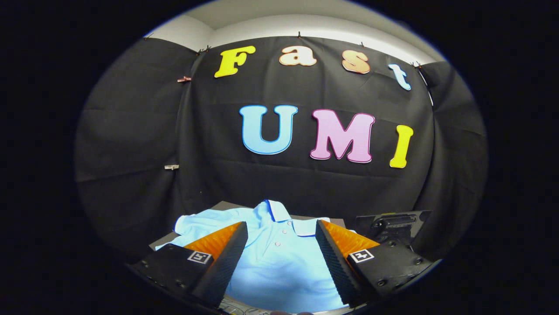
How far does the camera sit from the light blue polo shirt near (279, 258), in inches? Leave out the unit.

6.6

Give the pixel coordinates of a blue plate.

Not in view

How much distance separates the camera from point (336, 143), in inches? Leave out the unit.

29.2

